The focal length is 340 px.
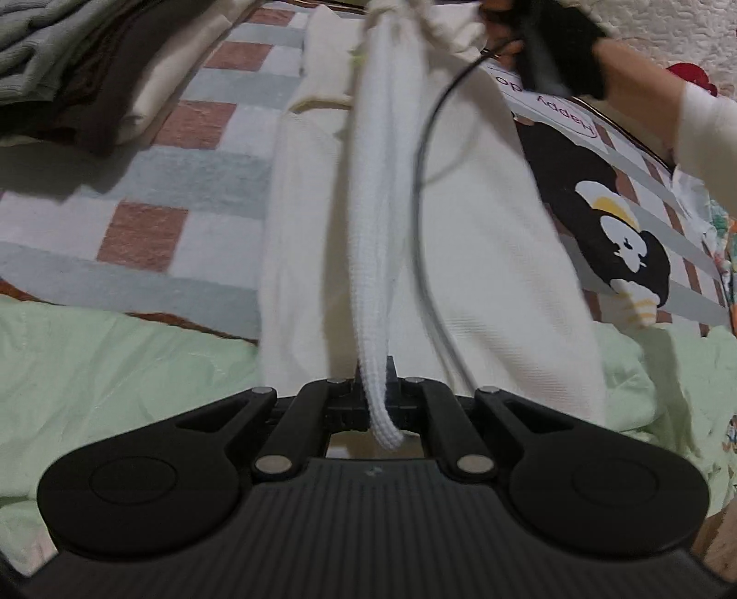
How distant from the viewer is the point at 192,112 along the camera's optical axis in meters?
0.268

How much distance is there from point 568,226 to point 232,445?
15.72 inches

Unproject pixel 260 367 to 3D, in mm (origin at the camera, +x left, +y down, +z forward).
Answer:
(63, 45, 180)

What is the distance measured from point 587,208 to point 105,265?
52.3cm

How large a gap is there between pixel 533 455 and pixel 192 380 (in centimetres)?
16.5

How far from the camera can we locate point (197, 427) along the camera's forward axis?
77 millimetres

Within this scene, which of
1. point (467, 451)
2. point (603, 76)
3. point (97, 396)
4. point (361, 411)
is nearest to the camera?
point (467, 451)

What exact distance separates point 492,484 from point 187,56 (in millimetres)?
399

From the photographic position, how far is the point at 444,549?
4.1 centimetres

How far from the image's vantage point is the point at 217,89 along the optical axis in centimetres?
28.8

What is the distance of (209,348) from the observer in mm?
175

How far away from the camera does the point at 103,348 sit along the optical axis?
5.91 inches

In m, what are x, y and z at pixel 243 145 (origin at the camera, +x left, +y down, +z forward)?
(0.113, -0.123, 0.268)

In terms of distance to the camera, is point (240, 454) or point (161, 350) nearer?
point (240, 454)

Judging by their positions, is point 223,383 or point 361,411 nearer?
point 361,411

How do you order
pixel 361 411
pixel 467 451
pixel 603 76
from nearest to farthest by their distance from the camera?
1. pixel 467 451
2. pixel 361 411
3. pixel 603 76

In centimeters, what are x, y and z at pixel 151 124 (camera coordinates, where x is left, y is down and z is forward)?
(21.1, -15.4, 24.9)

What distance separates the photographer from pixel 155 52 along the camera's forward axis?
0.202 m

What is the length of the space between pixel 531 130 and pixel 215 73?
1.362 ft

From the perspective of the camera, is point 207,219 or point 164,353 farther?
point 207,219

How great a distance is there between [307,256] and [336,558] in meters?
0.212

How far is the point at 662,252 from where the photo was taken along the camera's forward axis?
0.432 meters

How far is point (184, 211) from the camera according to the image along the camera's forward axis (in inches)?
9.04
